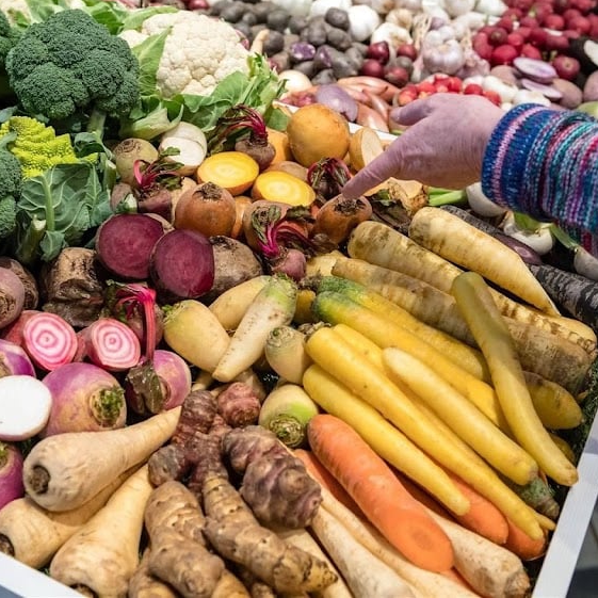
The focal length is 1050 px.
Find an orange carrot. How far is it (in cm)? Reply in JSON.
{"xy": [380, 494], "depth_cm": 69.2}
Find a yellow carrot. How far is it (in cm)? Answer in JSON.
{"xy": [415, 423], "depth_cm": 71.8}
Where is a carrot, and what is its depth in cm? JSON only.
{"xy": [508, 376], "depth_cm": 73.3}
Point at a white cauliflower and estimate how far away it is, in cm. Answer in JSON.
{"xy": [193, 51], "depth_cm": 101.9}
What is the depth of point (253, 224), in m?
0.869
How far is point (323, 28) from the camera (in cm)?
142.6
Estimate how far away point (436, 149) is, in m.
0.667
